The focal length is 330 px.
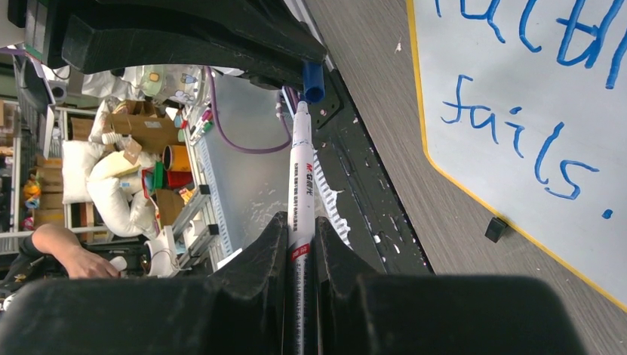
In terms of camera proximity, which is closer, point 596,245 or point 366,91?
point 596,245

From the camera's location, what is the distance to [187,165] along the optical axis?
112.77 inches

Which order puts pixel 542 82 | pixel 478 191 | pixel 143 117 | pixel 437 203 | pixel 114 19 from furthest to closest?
1. pixel 143 117
2. pixel 437 203
3. pixel 478 191
4. pixel 542 82
5. pixel 114 19

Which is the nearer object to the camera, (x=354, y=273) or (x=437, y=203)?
(x=354, y=273)

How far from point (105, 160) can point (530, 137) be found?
11.185 feet

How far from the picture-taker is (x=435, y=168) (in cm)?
38.1

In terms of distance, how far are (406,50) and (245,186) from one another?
45.3 cm

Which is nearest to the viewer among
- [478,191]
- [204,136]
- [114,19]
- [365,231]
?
[114,19]

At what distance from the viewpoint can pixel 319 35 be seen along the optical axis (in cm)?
56.5

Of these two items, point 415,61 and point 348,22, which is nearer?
point 415,61

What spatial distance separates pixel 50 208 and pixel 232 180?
333.3cm

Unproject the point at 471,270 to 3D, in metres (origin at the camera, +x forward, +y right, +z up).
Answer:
(0.370, 0.179, -0.105)

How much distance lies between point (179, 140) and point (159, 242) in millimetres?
2194

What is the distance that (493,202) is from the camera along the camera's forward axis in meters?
0.322

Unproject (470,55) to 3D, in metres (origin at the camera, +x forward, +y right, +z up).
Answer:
(0.220, 0.105, 0.082)

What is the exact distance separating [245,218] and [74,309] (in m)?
0.721

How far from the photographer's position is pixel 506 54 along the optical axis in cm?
19.6

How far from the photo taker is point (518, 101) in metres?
0.211

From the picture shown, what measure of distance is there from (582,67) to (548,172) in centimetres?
9.0

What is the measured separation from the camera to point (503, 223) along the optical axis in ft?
1.037

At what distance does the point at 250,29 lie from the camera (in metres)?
0.152

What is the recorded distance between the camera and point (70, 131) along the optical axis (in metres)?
3.523

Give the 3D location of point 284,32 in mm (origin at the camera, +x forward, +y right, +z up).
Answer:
(165, -15, 73)
